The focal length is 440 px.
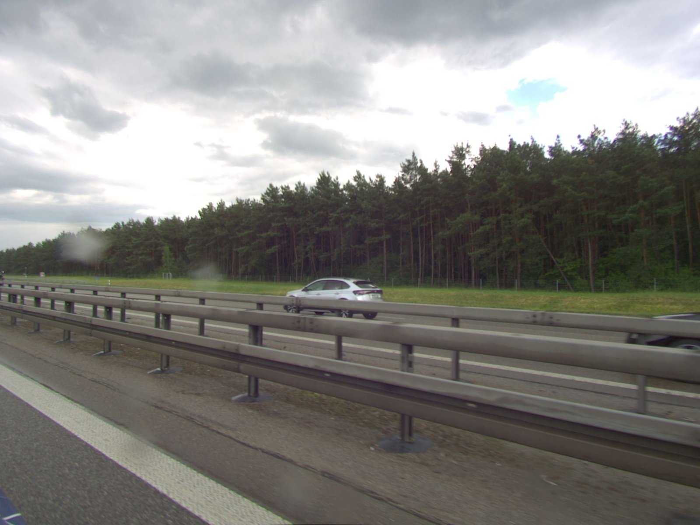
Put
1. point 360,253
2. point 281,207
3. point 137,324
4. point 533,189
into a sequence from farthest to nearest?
point 281,207, point 360,253, point 533,189, point 137,324

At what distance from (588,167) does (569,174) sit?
13.0 ft

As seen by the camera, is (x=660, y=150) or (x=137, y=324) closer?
(x=137, y=324)

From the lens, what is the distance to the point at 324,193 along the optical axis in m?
59.7

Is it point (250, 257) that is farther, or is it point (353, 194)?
point (250, 257)

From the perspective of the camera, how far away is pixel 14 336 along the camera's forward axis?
9429 mm

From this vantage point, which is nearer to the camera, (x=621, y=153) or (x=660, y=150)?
(x=621, y=153)

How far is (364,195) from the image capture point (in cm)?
5909

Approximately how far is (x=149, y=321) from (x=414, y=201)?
139ft

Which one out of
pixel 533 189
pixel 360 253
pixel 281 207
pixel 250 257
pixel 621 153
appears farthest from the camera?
pixel 250 257

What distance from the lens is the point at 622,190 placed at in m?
38.4

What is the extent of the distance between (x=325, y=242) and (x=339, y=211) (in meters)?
13.3

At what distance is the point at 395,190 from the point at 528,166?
14.6 metres

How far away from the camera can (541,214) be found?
49.0 meters

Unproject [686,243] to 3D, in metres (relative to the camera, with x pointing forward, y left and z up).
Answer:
(42.22, -30.82, 1.67)

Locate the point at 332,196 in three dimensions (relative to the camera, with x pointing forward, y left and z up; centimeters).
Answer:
(5984, 240, 886)

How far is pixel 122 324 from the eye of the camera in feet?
38.4

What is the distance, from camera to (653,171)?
39.1 m

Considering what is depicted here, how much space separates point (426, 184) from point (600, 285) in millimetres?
21370

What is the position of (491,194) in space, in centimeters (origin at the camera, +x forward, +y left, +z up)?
(4660, -1466, 697)

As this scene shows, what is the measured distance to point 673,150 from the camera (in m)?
40.9

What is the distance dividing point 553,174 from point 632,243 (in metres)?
9.85

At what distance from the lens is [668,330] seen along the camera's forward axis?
4419mm
